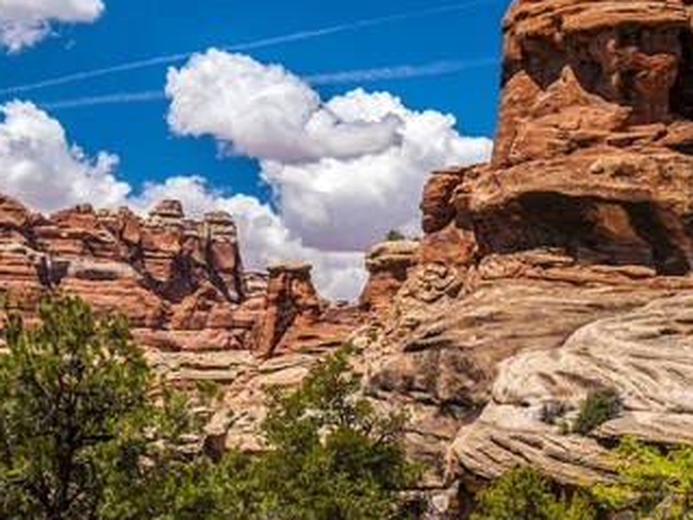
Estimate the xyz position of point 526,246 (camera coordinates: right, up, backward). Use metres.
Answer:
(7.61, 0.55, -39.64)

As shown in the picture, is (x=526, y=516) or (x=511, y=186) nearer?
(x=526, y=516)

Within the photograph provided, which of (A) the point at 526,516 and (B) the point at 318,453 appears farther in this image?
(B) the point at 318,453

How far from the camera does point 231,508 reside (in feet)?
36.7

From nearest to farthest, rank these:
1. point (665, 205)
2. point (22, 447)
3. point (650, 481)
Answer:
point (22, 447)
point (650, 481)
point (665, 205)

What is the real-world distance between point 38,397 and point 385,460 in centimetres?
2222

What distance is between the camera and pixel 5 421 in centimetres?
1101

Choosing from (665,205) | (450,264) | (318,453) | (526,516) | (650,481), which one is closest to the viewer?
(526,516)

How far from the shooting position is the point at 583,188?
125 feet

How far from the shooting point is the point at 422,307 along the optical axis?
61.4 meters

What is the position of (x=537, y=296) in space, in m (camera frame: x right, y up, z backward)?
(7.59, -1.46, -37.30)

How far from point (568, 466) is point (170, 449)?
552 inches

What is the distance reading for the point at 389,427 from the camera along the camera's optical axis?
113ft

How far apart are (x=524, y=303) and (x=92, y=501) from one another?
27.4 meters

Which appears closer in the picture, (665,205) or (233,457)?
(233,457)

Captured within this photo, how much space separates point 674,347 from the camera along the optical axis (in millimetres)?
26325

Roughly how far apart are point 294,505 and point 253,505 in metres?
17.8

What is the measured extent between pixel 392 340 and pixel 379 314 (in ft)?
50.1

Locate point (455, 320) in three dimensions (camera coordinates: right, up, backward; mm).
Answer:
(4396, -2450, -38154)

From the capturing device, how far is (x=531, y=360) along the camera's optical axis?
95.3 feet

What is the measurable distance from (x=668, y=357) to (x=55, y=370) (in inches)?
752

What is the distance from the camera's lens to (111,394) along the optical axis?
11458 millimetres

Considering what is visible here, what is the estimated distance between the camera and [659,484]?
70.1 ft
